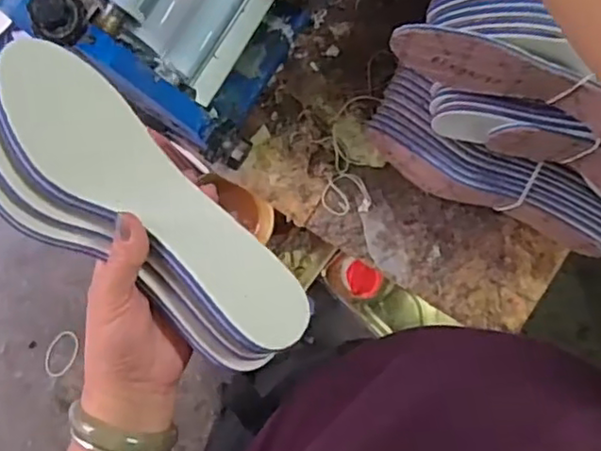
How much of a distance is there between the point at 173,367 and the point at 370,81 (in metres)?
0.41

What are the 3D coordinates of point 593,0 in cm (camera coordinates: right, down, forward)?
(15.3, -12.1, 34.9)

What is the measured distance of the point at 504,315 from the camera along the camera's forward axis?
68.4 centimetres

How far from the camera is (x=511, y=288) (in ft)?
2.24

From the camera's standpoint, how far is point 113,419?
0.38 metres

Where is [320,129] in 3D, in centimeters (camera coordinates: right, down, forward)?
(1.9, -10.6, 68.5)

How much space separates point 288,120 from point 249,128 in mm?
45

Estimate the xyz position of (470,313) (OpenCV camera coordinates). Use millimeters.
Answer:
(167, 86, 684)

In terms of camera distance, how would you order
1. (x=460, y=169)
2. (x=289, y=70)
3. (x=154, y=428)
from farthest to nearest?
(x=289, y=70), (x=460, y=169), (x=154, y=428)

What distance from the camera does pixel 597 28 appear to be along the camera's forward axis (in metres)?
0.36

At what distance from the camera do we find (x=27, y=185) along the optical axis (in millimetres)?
349

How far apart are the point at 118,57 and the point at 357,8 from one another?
33.8 centimetres

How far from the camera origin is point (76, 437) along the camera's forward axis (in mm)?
381

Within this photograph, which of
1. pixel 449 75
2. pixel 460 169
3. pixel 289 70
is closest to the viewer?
pixel 449 75

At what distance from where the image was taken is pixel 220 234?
389 mm

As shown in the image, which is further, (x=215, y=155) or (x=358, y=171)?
(x=358, y=171)

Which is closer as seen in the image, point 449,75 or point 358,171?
point 449,75

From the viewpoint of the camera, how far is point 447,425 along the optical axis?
277 mm

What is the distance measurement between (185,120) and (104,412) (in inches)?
9.65

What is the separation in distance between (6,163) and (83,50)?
0.14 meters

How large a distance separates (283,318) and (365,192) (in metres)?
0.33

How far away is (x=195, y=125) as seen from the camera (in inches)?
20.57
